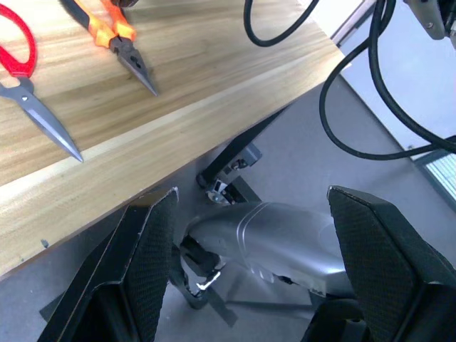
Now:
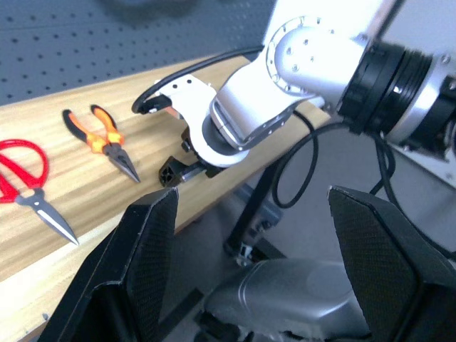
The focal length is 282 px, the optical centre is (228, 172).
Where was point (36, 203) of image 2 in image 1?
[24, 98]
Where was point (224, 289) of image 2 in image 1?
[216, 225]
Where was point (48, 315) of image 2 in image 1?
[48, 243]
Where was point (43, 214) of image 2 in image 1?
[34, 114]
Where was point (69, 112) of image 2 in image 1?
out of view
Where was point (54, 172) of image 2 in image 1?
[44, 60]
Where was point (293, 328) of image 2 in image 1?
[293, 276]
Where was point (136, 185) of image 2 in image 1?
[151, 99]
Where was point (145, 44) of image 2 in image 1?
out of view
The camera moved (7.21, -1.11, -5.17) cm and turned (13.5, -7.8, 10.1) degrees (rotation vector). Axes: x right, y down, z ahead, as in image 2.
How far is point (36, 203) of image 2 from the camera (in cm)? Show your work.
Same point in image 1: (24, 98)
Lens distortion: small
Without the rotation = (24, 98) rotated by (-13.5, 7.8, -10.1) degrees = (77, 199)
Disparity in x = 77 - 36 = 41 px
Pixels from centre = 77 - 228 = -151 px
Depth = (focal length × move right - pixels from centre × move ahead) / disparity = (282 × 7.21 - (-151) × (-5.17)) / 41 = (2033.22 - 780.67) / 41 = 1252.55 / 41 = 30.5 cm
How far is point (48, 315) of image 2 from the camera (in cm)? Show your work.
Same point in image 1: (48, 243)
Lens distortion: small
Without the rotation = (48, 243) rotated by (-13.5, 7.8, -10.1) degrees = (104, 340)
Disparity in x = 104 - 48 = 56 px
Pixels from centre = 104 - 228 = -124 px
Depth = (focal length × move right - pixels from centre × move ahead) / disparity = (282 × 7.21 - (-124) × (-5.17)) / 56 = (2033.22 - 641.08) / 56 = 1392.14 / 56 = 24.9 cm
